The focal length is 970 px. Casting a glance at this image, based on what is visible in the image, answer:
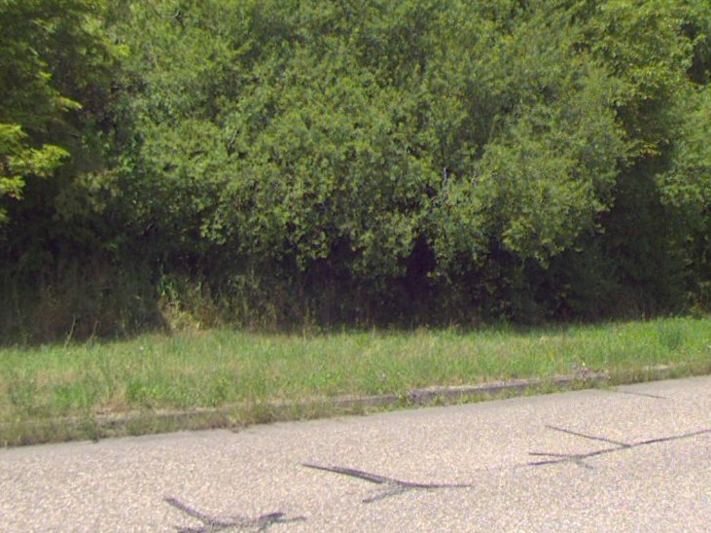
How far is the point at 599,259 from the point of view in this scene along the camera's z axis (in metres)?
19.5

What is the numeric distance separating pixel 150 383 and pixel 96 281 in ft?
21.9

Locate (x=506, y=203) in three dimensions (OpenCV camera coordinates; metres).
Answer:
(2.13, -0.86, 13.75)

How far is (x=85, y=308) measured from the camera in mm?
14006

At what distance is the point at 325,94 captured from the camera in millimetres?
14281

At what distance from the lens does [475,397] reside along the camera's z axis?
9418 mm

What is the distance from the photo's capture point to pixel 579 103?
52.0ft

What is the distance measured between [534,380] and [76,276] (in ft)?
25.6

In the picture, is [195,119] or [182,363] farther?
[195,119]

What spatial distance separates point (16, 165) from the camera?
1145 centimetres

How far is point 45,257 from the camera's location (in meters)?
14.4

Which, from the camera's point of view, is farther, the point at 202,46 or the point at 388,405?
the point at 202,46

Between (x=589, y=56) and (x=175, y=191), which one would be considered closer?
(x=175, y=191)

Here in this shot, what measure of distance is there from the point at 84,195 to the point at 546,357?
734 cm

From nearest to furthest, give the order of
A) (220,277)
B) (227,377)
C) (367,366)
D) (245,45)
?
(227,377) → (367,366) → (245,45) → (220,277)

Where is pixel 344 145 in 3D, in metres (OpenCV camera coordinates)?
(-0.16, -1.66, 13.77)

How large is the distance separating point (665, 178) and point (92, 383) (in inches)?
514

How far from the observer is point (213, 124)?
568 inches

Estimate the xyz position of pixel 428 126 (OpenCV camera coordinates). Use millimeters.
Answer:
(1102, -2045, 14708)

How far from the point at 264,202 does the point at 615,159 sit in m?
7.90

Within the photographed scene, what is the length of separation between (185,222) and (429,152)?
4.06 metres

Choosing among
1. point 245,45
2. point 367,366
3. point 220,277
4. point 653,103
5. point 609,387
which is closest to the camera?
point 367,366

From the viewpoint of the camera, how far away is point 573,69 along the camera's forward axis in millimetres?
15345
